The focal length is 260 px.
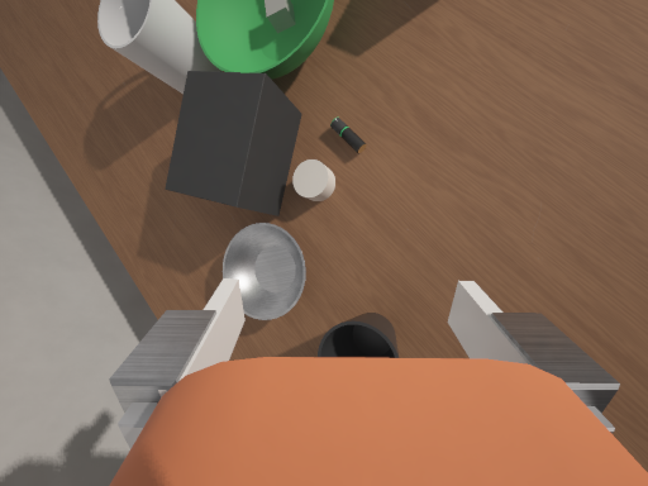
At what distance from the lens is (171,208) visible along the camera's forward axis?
42.3cm

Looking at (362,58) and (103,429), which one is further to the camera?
(103,429)

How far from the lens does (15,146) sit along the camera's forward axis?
0.703m

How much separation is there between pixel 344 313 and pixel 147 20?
396 mm

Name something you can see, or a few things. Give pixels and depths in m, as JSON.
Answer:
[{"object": "bowl", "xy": [266, 270], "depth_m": 0.357}, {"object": "box", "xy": [234, 141], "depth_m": 0.275}, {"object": "cup", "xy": [361, 338], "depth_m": 0.311}, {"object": "cube", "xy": [280, 14], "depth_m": 0.329}, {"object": "mug", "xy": [157, 38], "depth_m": 0.306}, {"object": "battery", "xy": [348, 134], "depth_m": 0.309}]

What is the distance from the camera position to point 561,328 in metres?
0.250

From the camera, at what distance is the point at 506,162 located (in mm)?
266

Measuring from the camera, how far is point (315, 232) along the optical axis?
337mm

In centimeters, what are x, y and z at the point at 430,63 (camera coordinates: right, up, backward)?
(11.8, 19.8, -29.2)

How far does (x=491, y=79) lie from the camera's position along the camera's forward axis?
10.71 inches

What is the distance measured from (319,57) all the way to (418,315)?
339mm

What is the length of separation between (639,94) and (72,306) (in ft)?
2.815

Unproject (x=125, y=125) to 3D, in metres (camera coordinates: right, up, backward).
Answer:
(-0.346, 0.205, -0.463)

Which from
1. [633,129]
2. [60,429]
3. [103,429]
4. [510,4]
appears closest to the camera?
[633,129]

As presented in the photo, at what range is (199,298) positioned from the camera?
1.316 feet

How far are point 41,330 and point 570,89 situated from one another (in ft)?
2.635

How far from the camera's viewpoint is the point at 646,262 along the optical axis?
0.754 ft

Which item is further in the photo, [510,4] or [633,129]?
[510,4]
